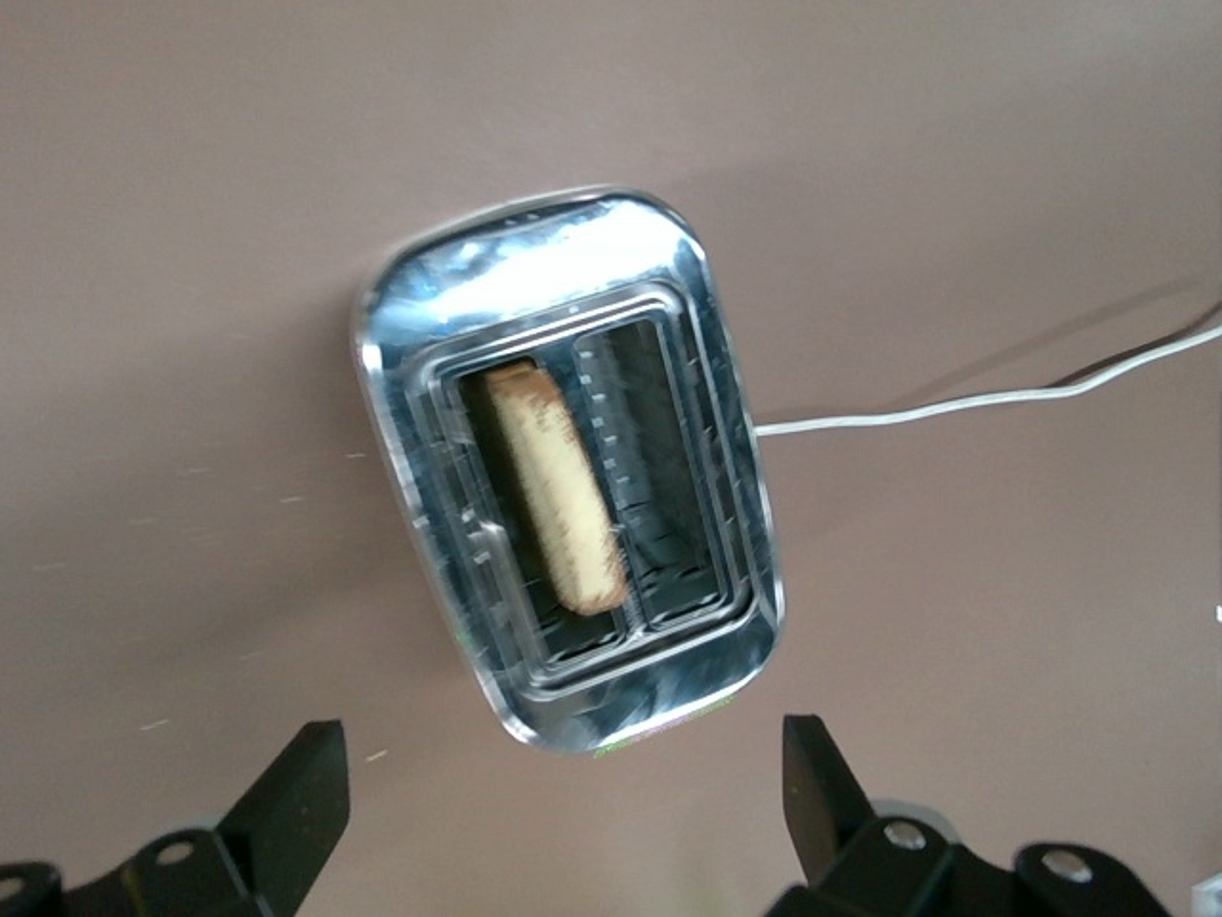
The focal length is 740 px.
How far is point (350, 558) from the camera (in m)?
0.482
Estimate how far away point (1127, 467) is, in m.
0.621
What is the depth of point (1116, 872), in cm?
9.3
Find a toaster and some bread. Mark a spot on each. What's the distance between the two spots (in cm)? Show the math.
Toaster: pixel (554, 241), depth ≈ 29.3 cm
Bread: pixel (554, 490), depth ≈ 30.6 cm
Gap in the image plane ≈ 9.9 cm
Depth gap = 30.6 - 29.3 = 1.3 cm
Distance = √(gap in the image plane² + depth gap²) = √(9.9² + 1.3²) = 10.0 cm
